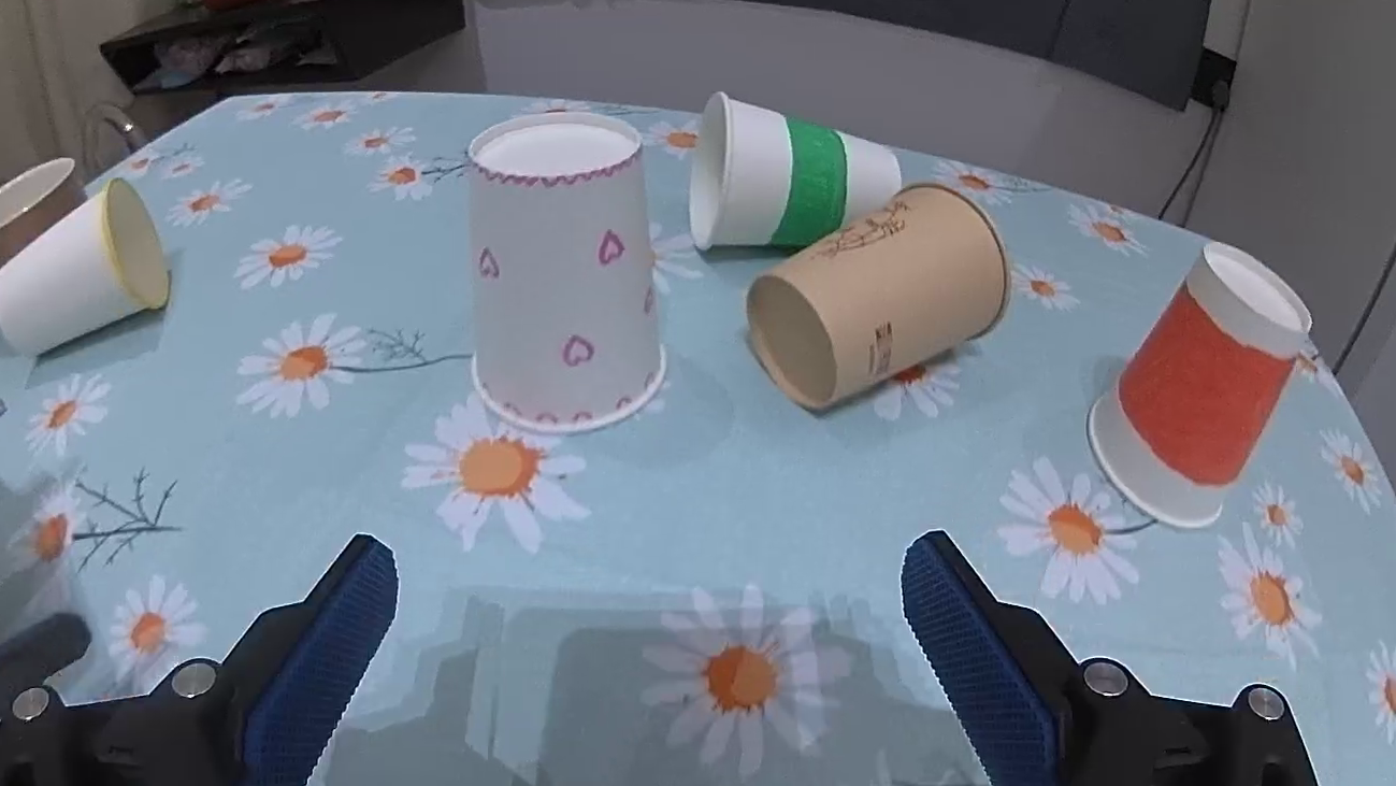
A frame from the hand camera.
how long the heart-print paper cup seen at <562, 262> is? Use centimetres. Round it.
11
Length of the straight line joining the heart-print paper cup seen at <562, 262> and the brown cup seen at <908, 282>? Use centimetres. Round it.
12
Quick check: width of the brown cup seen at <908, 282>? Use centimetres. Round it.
5
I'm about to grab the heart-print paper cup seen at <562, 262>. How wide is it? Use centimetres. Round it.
6
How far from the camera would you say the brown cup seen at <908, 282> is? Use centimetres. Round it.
21
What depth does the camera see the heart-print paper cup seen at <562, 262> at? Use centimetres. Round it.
19
